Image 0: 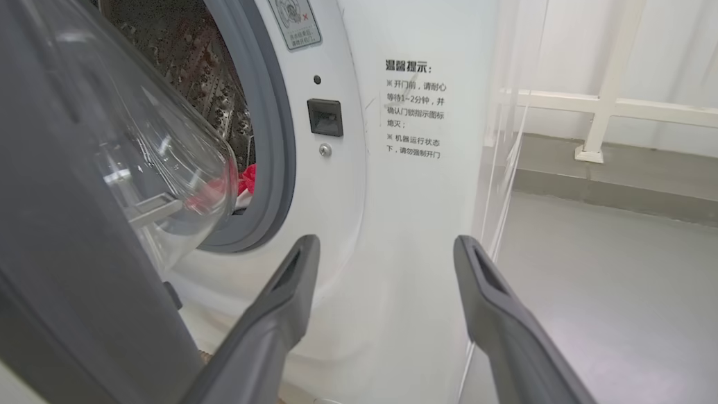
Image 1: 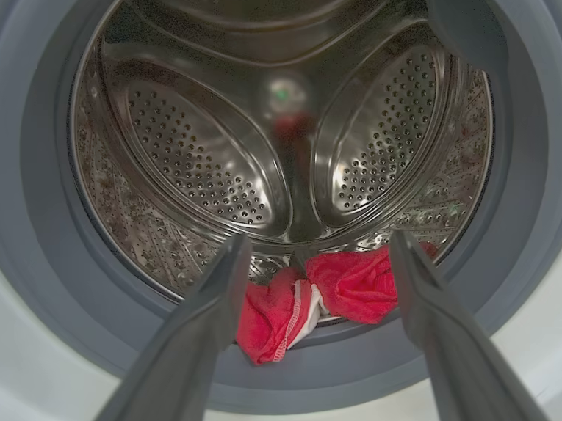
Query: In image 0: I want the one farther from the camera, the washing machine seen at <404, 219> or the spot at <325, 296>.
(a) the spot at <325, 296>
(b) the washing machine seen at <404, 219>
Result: (a) the spot at <325, 296>
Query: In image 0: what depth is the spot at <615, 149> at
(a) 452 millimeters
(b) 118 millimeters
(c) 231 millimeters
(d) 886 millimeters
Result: (d) 886 millimeters
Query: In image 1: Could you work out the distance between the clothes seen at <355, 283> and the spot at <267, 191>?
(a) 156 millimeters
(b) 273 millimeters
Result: (b) 273 millimeters
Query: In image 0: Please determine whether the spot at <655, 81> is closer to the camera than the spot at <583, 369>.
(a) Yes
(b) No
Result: (b) No
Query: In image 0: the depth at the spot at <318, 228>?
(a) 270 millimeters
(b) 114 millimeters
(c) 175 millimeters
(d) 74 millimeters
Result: (a) 270 millimeters
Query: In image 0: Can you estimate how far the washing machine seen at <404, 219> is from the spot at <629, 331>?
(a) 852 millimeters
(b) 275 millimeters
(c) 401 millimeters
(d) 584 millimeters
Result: (d) 584 millimeters
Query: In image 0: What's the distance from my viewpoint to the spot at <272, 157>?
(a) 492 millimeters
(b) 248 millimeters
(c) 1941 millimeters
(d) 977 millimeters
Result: (b) 248 millimeters
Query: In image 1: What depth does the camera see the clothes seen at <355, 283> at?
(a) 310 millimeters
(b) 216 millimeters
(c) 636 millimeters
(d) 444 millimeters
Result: (a) 310 millimeters
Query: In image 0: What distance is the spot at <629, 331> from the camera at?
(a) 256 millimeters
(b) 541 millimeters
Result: (b) 541 millimeters
